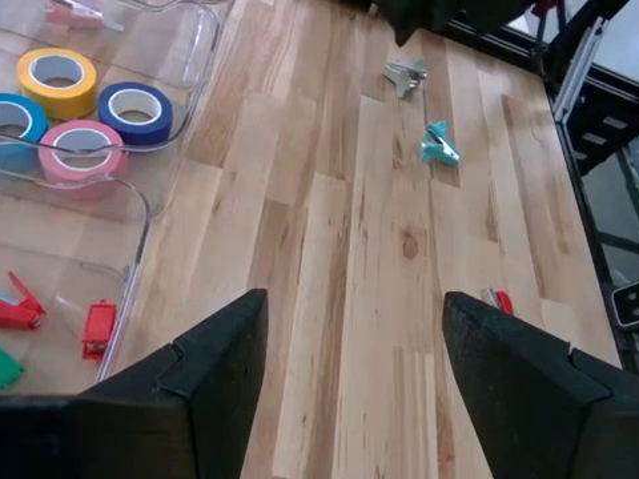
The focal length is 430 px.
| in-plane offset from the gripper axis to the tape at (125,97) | 0.185 metres left / 0.047 metres up. |
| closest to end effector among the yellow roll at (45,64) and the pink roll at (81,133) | The pink roll. |
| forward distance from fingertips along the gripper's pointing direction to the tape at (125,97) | 0.308 metres. |
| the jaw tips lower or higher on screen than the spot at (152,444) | Higher. |
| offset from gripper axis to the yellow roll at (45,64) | 0.252 metres left / 0.075 metres up. |
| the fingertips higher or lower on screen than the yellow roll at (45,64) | Lower. |
